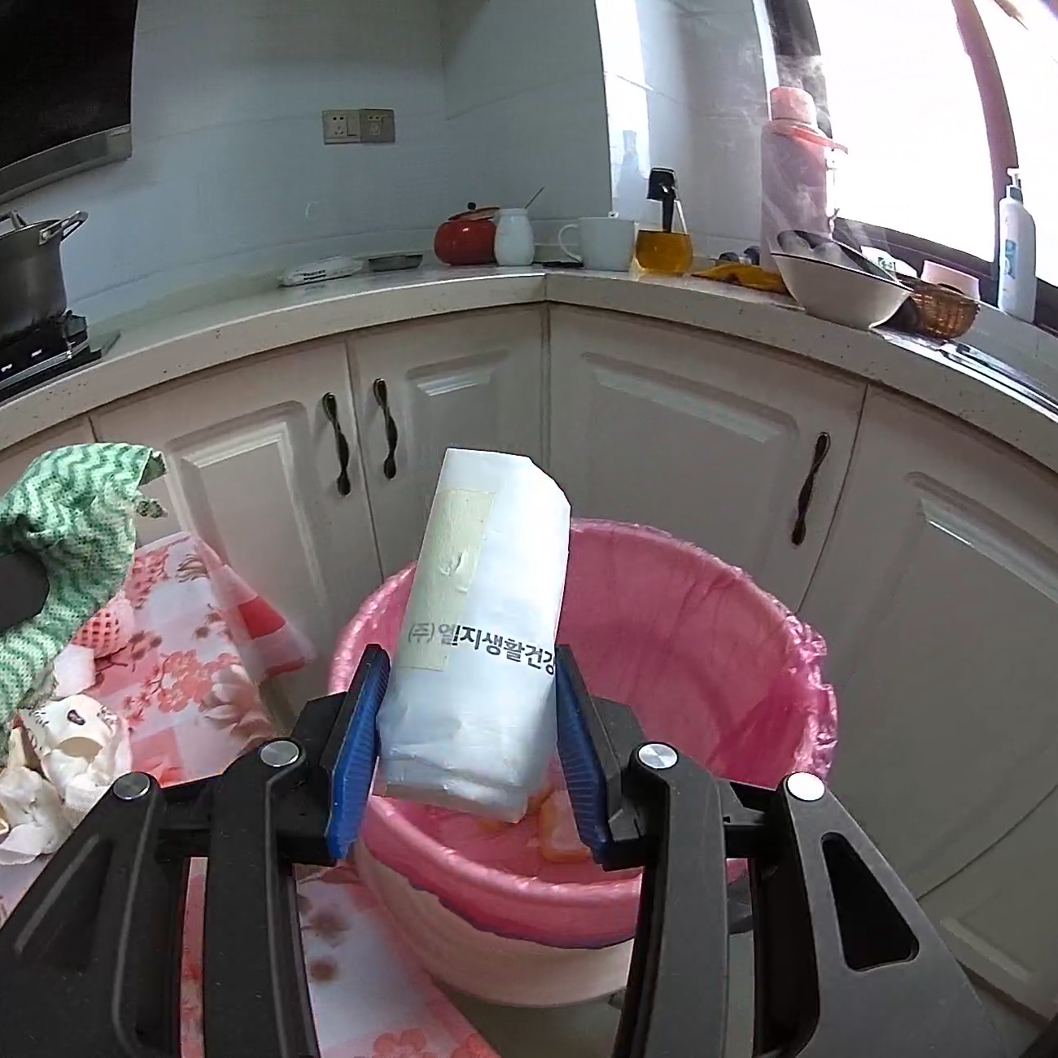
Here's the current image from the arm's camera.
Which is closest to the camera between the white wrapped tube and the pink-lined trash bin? white wrapped tube
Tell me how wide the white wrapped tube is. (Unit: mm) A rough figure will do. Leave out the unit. 35
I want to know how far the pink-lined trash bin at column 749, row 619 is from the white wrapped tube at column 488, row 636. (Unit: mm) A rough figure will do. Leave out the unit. 214
